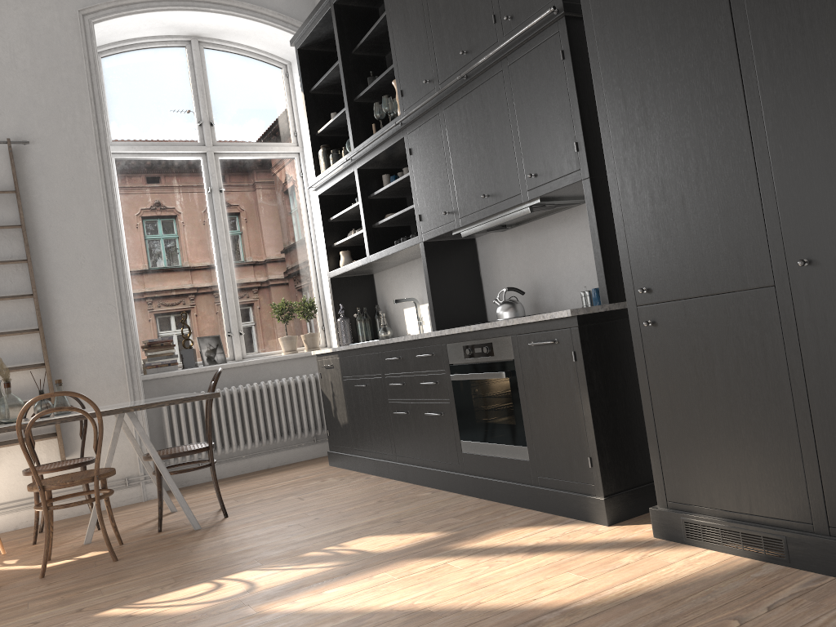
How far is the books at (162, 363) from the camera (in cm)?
599.4
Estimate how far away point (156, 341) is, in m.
6.01
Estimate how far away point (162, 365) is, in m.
5.98
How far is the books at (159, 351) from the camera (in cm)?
601.4
